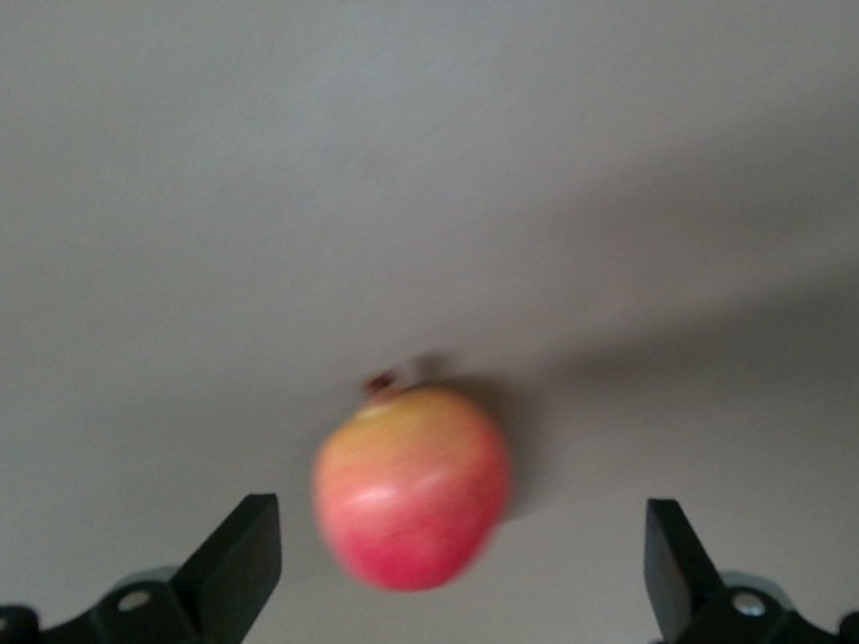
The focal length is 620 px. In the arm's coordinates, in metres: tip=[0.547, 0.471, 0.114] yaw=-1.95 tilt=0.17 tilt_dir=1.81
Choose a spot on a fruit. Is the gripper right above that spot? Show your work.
Fruit: at (411, 484)
Spot straight below the gripper: (518, 365)
Error right in the picture ~ -0.030 m
Error up in the picture ~ -0.022 m
Picture right, in the arm's axes = (cos(yaw), sin(yaw)) = (cos(-1.95), sin(-1.95)) = (-0.370, -0.929)
Picture up, in the arm's axes = (-sin(yaw), cos(yaw)) = (0.929, -0.370)
Move = error right * picture right + error up * picture up = -0.030 * (-0.370, -0.929) + (-0.022) * (0.929, -0.370) = (-0.009, 0.036) m
New position = tip + move = (0.547, 0.471) + (-0.009, 0.036) = (0.538, 0.507) m
Length of the move = sqrt((-0.009)**2 + 0.036**2) = 0.037 m
Lined up (within 0.02 m)? 0.037 >= 0.02, so no
